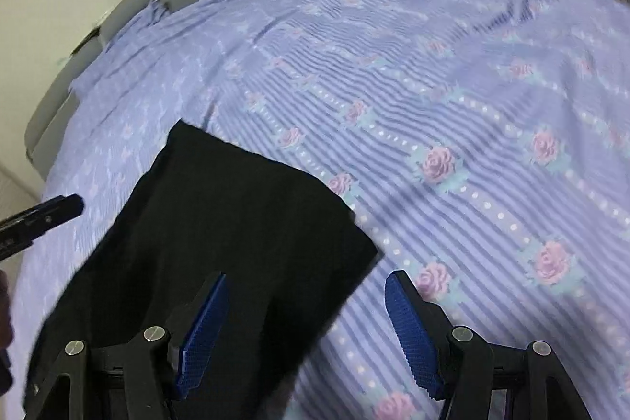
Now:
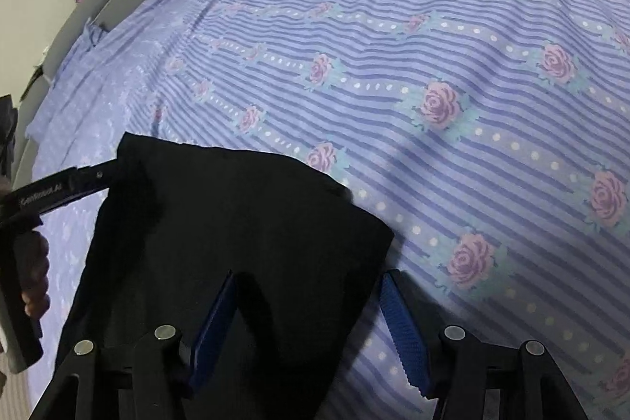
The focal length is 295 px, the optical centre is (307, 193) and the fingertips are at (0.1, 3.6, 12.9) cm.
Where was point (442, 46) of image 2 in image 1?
[454, 117]
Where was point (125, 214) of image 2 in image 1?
[157, 192]
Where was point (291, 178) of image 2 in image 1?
[309, 192]
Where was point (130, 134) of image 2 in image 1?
[182, 121]
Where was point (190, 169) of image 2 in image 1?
[228, 166]
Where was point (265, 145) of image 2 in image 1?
[298, 163]
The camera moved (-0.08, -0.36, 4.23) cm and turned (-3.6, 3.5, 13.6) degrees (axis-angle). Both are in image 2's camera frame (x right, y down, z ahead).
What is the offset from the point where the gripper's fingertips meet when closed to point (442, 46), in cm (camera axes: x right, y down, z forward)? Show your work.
In image 1: (454, 117)
Lens distortion: too large to triangulate
Depth: about 13.1 cm
Right of the camera: about 7.2 cm
Down from the camera: about -7.9 cm
Offset = (right, down, depth) - fingertips = (7.2, -7.9, 13.1) - (0.1, 3.6, 12.9) = (7.1, -11.5, 0.2) cm
Is that point where the fingertips would close? no
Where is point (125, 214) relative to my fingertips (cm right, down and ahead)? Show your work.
In image 1: (157, 192)
Lens distortion: too large to triangulate
Depth: about 21.4 cm
Right of the camera: about -15.3 cm
Down from the camera: about 1.7 cm
Offset = (right, down, depth) - fingertips = (-15.3, 1.7, 21.4) - (0.1, 3.6, 12.9) = (-15.4, -1.9, 8.5) cm
Is that point where the fingertips would close? no
